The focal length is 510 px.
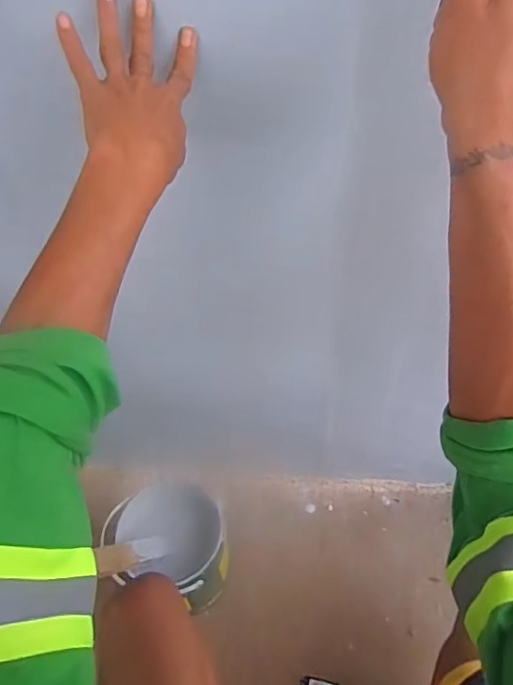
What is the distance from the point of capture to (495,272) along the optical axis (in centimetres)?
30.1

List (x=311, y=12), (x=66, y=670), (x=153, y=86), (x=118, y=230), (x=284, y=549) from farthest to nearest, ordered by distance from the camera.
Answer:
(x=284, y=549) > (x=311, y=12) > (x=153, y=86) > (x=118, y=230) > (x=66, y=670)

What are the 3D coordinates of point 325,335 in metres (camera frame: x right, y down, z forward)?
(0.139, -0.014, 1.028)

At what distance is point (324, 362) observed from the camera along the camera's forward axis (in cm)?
105.2

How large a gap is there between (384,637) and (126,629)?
48.0 centimetres

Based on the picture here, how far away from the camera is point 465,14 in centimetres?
26.6

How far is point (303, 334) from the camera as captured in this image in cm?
103.9

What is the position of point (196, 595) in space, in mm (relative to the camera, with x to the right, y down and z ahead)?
(-102, 431, 864)

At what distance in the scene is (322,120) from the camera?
761 millimetres

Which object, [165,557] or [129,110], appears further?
[165,557]

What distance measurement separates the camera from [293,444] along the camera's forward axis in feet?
3.55

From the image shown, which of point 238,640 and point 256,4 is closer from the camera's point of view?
point 256,4

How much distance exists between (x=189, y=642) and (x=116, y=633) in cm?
8.4

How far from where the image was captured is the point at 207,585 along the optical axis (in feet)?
2.85

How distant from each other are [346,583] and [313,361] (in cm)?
42.0

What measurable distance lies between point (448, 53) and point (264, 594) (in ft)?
2.90

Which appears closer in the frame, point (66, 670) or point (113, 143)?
point (66, 670)

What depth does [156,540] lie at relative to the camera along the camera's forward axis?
832 millimetres

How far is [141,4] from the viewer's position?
0.41m

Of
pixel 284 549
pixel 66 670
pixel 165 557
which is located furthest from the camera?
pixel 284 549

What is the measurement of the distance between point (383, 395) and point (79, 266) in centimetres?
83.7

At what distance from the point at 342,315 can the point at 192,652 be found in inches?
24.85

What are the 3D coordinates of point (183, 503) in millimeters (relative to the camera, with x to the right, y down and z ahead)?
(-124, 274, 868)
